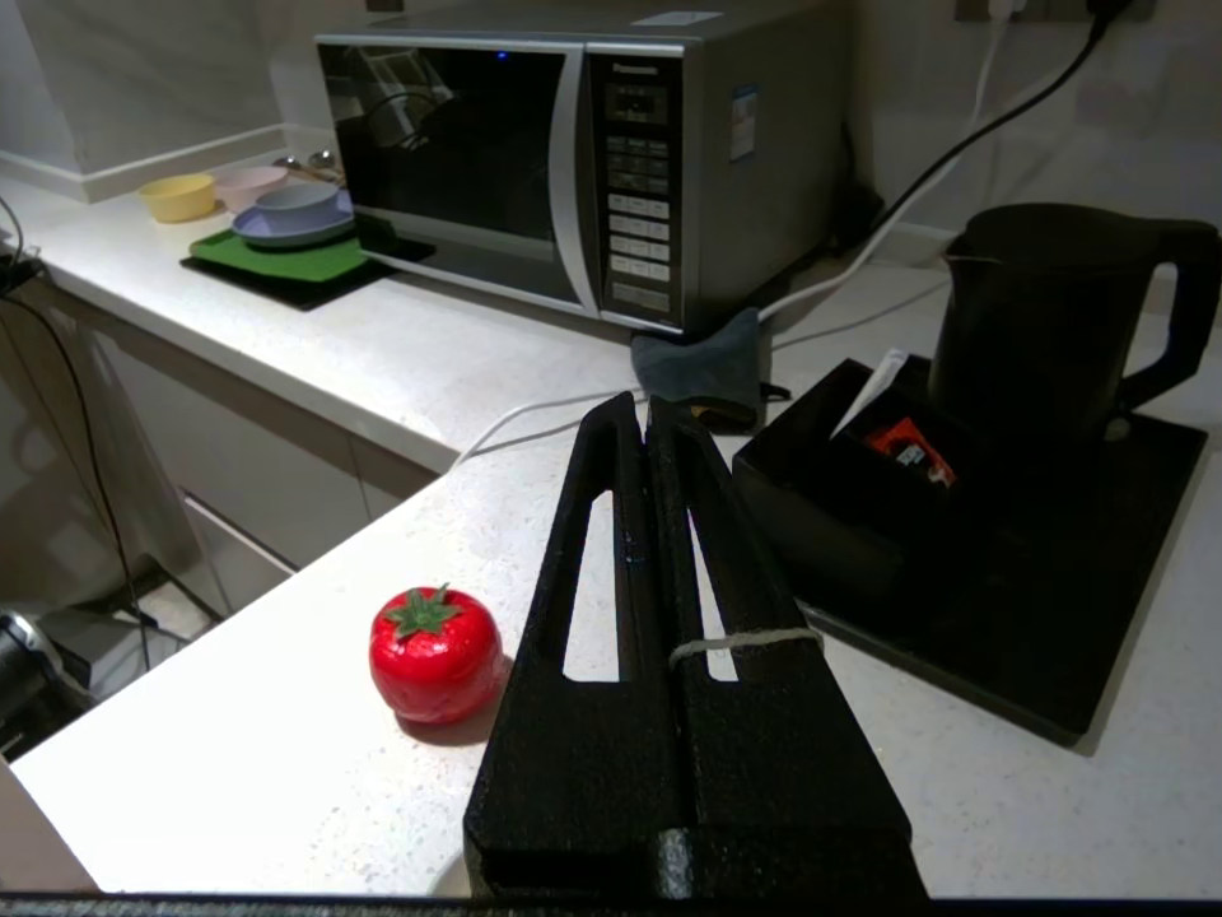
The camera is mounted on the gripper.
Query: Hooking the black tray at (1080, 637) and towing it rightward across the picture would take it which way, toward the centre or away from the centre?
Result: Away from the centre
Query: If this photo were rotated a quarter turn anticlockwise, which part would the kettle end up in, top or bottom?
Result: Top
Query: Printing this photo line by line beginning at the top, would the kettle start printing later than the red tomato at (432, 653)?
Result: No
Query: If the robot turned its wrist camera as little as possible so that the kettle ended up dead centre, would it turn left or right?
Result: Right
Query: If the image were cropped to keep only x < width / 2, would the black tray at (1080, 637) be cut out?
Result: Yes
